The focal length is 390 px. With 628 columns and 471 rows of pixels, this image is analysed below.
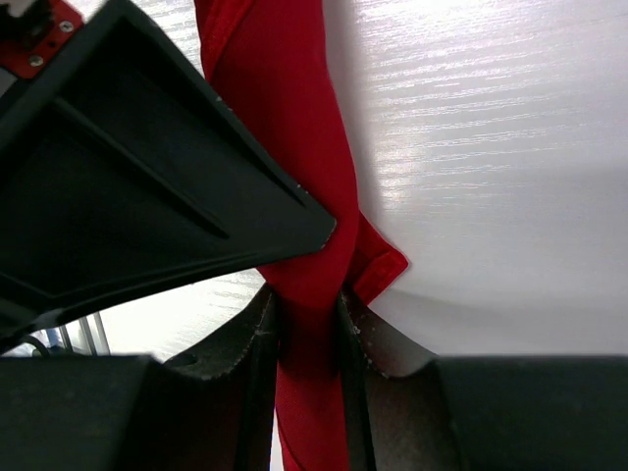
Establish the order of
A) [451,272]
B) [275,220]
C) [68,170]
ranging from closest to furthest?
[68,170], [275,220], [451,272]

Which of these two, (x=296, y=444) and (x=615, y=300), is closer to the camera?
(x=615, y=300)

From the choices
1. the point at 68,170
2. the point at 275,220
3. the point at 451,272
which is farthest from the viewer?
the point at 451,272

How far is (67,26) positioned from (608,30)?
0.125 metres

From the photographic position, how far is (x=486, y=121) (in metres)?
0.110

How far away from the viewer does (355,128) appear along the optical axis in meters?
0.129

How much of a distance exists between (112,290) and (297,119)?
73mm

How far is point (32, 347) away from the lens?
271 mm

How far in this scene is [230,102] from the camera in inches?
4.97

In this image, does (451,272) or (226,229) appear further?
(451,272)

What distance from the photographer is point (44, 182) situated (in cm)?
7.8

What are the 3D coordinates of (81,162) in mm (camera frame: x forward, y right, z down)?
(81, -49, -16)

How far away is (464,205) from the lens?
0.120m

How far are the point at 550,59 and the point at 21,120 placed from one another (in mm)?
120

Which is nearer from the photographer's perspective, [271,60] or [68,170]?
[68,170]

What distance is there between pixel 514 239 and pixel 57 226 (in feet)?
0.398

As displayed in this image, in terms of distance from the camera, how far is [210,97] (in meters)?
0.085

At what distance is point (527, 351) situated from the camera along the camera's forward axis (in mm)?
125

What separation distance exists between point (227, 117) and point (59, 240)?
0.045 m

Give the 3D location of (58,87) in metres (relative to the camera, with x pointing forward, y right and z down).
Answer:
(0.068, -0.045, -0.026)

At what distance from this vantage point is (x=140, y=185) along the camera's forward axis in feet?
0.288

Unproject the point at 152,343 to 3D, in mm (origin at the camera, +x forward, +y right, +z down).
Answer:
(228, -95, 64)
